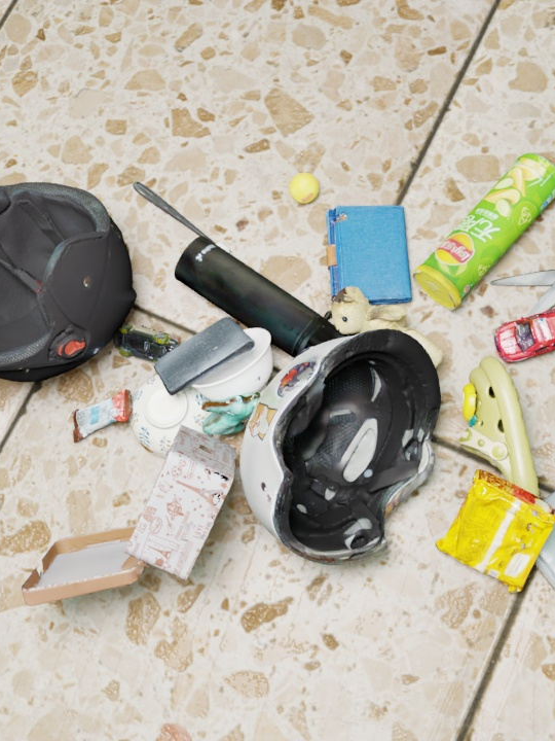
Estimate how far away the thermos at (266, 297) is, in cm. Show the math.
Opposite edges: (183, 250), (321, 343)
Real size across the line of sight: about 21.4 cm
Size in pixels = sqrt((321 - 183)^2 + (343 - 250)^2) = 166 px
Focal length: about 940 px
Depth = focal length * real size / size in pixels = 940 * 21.4 / 166 = 121.2 cm
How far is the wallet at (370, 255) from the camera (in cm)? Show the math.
Opposite edges: (374, 205), (374, 304)
Real size across the line of sight: about 12.8 cm
Size in pixels = 304 - 205 = 99 px
Depth = focal length * real size / size in pixels = 940 * 12.8 / 99 = 121.5 cm
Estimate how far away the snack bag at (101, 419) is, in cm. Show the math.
Opposite edges: (73, 427), (131, 403)
Real size across the line of sight: about 7.9 cm
Size in pixels = sqrt((131 - 73)^2 + (427 - 403)^2) = 63 px
Depth = focal length * real size / size in pixels = 940 * 7.9 / 63 = 117.9 cm
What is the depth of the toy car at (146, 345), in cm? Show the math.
Opposite edges: (116, 333), (177, 346)
Real size across the line of sight: about 8.1 cm
Size in pixels = sqrt((177 - 116)^2 + (346 - 333)^2) = 62 px
Depth = focal length * real size / size in pixels = 940 * 8.1 / 62 = 122.8 cm
